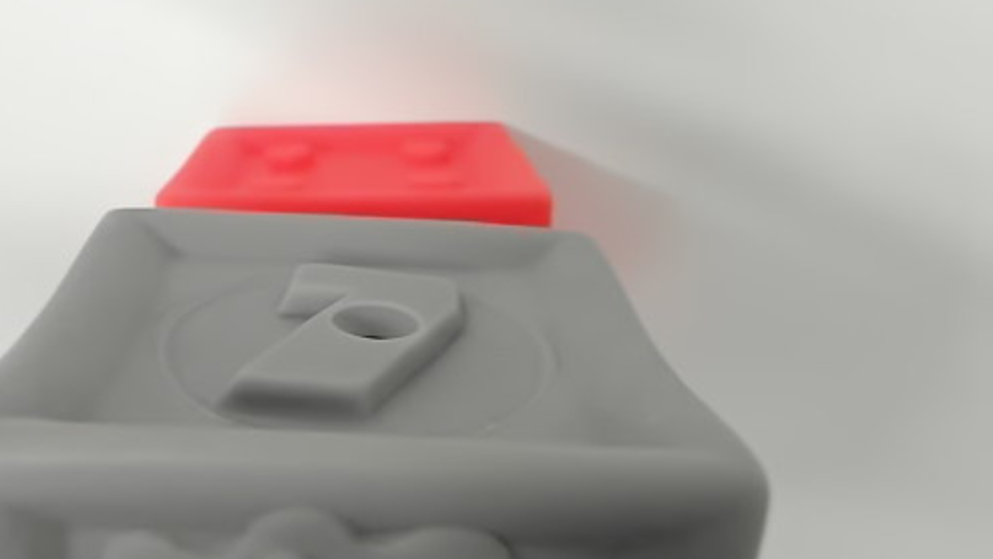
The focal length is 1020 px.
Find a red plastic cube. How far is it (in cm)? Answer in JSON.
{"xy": [419, 171], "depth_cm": 15.2}
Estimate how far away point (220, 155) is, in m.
0.163
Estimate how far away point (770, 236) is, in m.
0.189
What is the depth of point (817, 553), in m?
0.208
